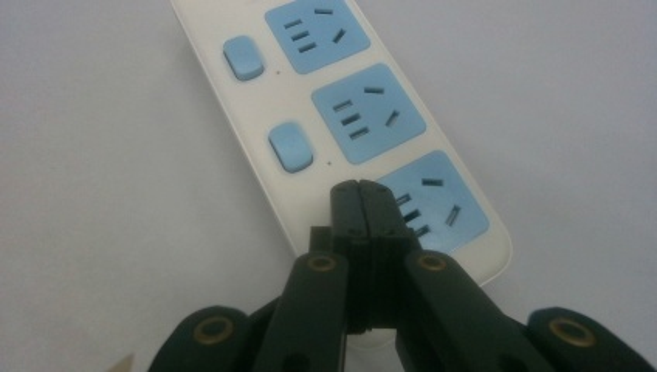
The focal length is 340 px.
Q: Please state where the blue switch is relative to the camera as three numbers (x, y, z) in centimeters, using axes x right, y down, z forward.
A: [-1.4, -1.4, 11.9]
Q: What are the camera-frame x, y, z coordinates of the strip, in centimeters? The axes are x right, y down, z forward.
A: [-2.3, -3.2, 12.6]
